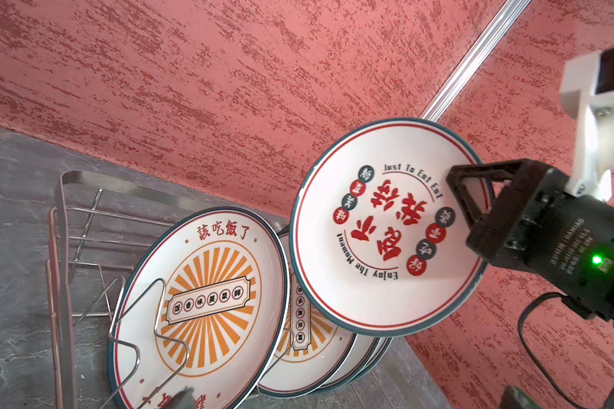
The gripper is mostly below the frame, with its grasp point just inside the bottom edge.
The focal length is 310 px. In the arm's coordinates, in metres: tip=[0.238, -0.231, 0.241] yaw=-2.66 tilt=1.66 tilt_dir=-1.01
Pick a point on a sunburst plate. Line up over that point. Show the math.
Sunburst plate: at (207, 299)
Going straight down, the gripper lands: below the picture
Error right in the picture ≈ -0.055 m
Error up in the picture ≈ 0.169 m
Picture right, in the arm's axes = (cos(yaw), sin(yaw)) = (cos(-2.66), sin(-2.66)) = (-0.886, -0.463)
Picture up, in the arm's axes = (-sin(yaw), cos(yaw)) = (0.463, -0.886)
Move = error right · picture right + error up · picture up = -0.055 · (-0.886, -0.463) + 0.169 · (0.463, -0.886) = (0.127, -0.124) m
Target = tip + move = (0.238, -0.231) + (0.127, -0.124) = (0.365, -0.355) m
Distance to move = √(0.127² + (-0.124)²) = 0.177 m
Lined up already (within 0.02 m)? 0.177 ≥ 0.02, so no
